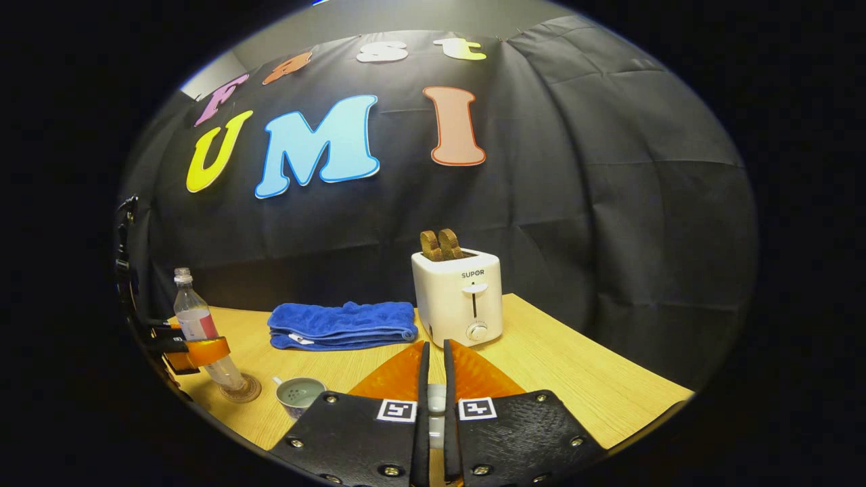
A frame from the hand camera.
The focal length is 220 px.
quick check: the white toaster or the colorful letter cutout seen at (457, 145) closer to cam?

The white toaster

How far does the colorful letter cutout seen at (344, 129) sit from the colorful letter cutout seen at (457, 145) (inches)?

Approximately 11.8 inches

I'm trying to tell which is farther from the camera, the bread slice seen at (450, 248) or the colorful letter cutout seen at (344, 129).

The colorful letter cutout

